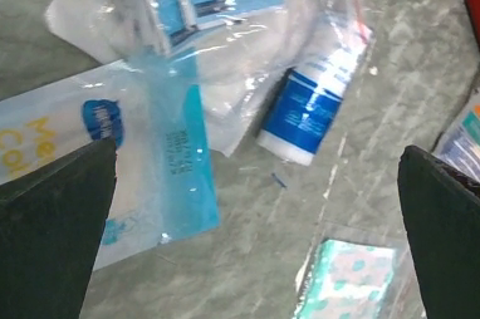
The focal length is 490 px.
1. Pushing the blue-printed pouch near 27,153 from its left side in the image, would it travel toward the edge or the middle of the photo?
the middle
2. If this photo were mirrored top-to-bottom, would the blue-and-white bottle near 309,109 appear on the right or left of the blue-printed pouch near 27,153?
right
